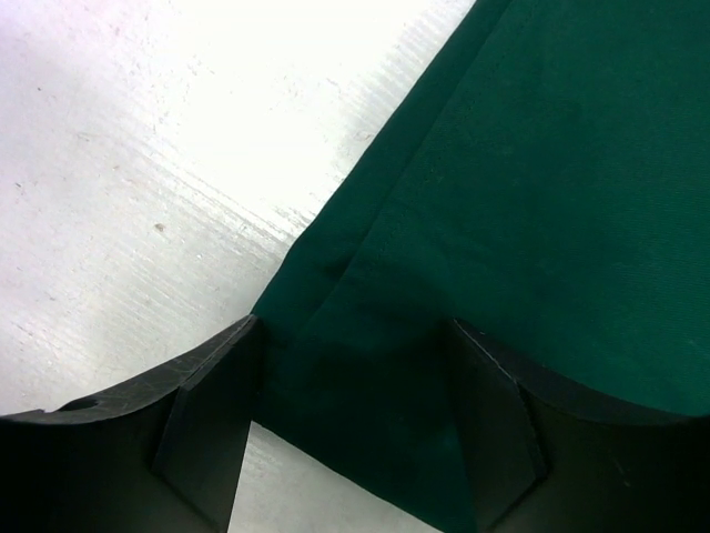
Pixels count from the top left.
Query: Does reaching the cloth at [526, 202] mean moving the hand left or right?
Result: Right
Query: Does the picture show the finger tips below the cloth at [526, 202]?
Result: Yes
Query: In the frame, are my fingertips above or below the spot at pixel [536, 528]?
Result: Above
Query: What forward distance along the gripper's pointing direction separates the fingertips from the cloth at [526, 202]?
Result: 3.4 cm
